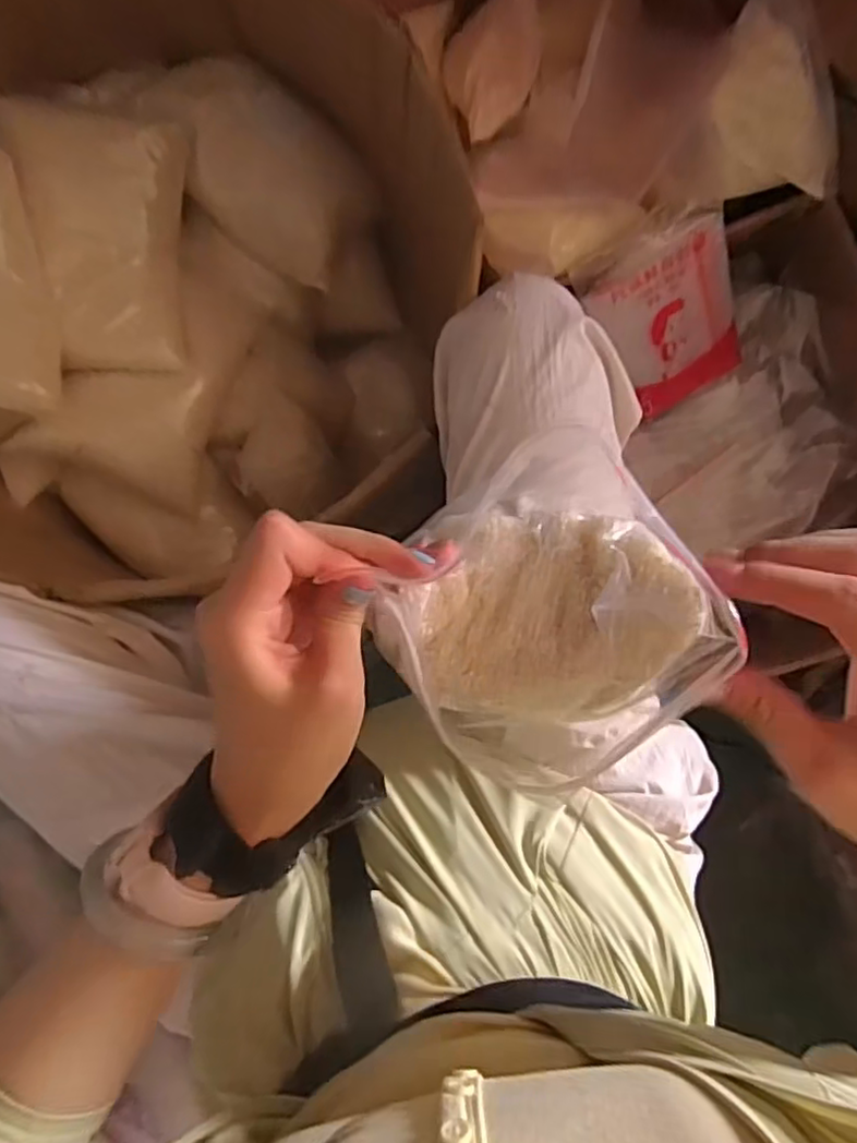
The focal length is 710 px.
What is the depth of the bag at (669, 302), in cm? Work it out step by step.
Opposite edges: (583, 308), (725, 230)
True size ≈ 17.6 cm
Apparent size = √((725 - 583)² + (308 - 230)²) = 162 px
Depth = focal length · true size / apparent size = 710 · 17.6 / 162 = 77.1 cm
